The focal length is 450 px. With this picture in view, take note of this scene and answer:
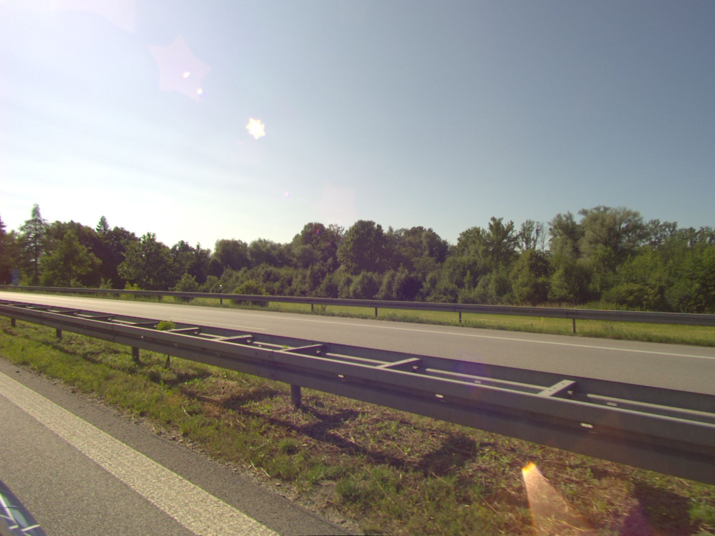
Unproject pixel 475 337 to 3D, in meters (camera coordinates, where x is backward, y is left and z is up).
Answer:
(-12.52, -3.29, -1.88)

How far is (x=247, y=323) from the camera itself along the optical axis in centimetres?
1595

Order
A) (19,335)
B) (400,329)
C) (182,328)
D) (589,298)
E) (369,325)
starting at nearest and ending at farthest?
(19,335)
(182,328)
(400,329)
(369,325)
(589,298)

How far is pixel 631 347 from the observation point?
1096cm

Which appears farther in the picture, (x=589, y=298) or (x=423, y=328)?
(x=589, y=298)

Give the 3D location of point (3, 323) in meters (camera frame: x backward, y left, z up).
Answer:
(-13.19, 10.64, -1.62)

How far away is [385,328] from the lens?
1512cm

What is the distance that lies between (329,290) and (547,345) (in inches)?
2339

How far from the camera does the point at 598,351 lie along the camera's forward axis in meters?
10.1

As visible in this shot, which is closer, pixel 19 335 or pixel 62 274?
pixel 19 335

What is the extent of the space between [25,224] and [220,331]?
67051mm

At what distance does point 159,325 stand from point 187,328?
1581 mm

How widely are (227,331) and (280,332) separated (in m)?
1.51

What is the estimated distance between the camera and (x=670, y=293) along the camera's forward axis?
35638 mm

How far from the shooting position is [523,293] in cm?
4376

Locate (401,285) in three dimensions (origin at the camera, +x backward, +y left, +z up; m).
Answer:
(-55.64, -5.52, -2.12)

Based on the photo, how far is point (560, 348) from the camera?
10172mm

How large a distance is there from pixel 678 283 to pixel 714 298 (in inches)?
92.9

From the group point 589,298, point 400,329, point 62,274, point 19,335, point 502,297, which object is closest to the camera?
point 19,335

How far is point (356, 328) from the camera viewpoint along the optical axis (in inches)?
578

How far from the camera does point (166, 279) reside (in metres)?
43.5

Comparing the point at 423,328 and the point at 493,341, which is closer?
the point at 493,341

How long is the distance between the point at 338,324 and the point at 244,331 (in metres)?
4.22
